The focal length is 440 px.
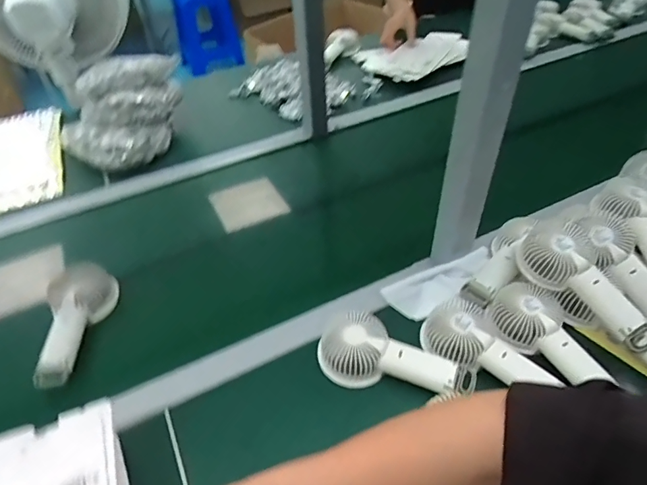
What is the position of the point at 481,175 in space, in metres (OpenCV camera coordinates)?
(0.201, -0.085, 0.564)

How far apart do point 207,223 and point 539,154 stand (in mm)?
897

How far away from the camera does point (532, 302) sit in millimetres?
542

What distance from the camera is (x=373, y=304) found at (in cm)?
62.6

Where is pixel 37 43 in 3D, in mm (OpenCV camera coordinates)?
(-591, -410, 915)

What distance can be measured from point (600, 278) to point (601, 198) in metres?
0.174

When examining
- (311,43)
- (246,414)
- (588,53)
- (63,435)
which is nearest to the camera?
(63,435)

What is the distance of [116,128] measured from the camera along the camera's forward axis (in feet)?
2.776

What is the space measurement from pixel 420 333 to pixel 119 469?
14.78 inches

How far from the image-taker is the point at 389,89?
101.2cm

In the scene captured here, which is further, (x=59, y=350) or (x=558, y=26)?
(x=558, y=26)

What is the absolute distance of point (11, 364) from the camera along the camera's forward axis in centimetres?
84.1

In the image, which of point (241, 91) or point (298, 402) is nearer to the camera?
point (298, 402)

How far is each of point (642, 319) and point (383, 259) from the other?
62.1 centimetres

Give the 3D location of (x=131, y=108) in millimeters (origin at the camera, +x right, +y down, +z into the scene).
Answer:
(-367, -256, 848)

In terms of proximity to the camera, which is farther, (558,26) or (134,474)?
(558,26)

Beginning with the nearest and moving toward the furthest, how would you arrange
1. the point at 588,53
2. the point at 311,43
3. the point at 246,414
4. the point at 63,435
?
the point at 63,435 < the point at 246,414 < the point at 311,43 < the point at 588,53

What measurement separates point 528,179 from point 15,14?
4.072 ft

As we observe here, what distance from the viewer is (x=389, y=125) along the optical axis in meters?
0.951

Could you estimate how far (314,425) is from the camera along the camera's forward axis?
51.6 centimetres

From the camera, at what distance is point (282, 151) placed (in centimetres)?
97.2

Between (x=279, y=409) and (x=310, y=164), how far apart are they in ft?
1.916

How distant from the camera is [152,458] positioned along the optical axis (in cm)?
47.9
